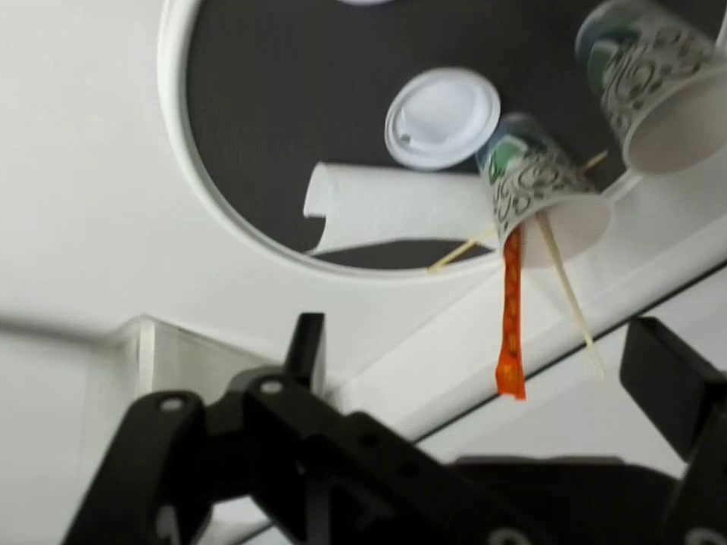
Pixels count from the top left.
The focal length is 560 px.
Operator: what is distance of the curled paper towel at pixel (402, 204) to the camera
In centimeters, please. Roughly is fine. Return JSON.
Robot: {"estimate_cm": 50}
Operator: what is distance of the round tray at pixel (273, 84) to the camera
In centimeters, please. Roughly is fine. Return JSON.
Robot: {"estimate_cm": 38}
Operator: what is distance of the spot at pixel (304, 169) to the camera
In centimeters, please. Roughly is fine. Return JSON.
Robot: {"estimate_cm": 45}
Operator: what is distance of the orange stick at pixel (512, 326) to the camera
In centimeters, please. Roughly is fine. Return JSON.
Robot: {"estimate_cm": 40}
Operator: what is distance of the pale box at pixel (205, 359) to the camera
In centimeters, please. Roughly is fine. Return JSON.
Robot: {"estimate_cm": 67}
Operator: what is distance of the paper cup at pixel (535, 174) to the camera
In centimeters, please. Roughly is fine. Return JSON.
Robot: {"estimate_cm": 40}
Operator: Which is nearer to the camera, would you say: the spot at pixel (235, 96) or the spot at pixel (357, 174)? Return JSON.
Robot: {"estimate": "spot at pixel (235, 96)"}
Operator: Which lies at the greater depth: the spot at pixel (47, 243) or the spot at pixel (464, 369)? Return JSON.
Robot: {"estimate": "spot at pixel (464, 369)"}
